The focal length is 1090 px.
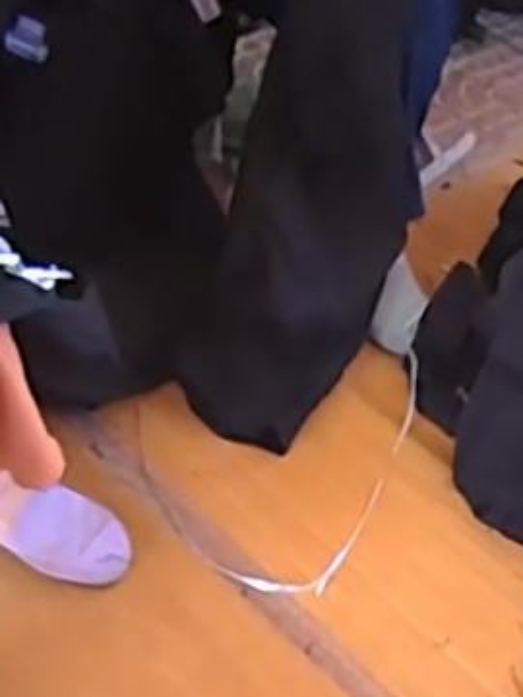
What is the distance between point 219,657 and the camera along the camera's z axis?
1061 mm

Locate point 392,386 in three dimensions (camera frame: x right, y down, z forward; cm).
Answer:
(16.1, 4.7, 133.3)

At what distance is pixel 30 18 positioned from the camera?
1228mm

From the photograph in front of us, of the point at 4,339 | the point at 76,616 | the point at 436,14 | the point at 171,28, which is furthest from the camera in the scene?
the point at 171,28

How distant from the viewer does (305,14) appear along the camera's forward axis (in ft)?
4.016

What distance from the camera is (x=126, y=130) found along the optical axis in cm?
133.8

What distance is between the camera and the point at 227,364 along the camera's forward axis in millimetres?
1223

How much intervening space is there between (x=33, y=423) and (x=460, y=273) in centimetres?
59.5

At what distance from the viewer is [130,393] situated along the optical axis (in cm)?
132.9

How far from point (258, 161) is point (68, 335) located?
14.52 inches

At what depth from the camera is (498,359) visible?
118.4 centimetres

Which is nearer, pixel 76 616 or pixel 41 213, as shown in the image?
pixel 76 616

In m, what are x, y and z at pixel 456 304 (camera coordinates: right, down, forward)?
(0.235, -0.053, 1.305)

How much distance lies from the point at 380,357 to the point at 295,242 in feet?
0.656

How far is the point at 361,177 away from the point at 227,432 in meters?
0.328

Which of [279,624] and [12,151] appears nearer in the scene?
[279,624]

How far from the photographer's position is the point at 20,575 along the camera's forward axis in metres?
1.105

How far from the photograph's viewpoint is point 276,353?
1208 mm

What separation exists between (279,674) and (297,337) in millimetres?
376

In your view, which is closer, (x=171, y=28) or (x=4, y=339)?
(x=4, y=339)

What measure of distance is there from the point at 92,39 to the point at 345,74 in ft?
0.947

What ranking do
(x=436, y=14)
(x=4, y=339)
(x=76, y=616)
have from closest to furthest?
(x=4, y=339)
(x=76, y=616)
(x=436, y=14)

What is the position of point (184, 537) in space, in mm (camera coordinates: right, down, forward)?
(-81, 202, 1159)
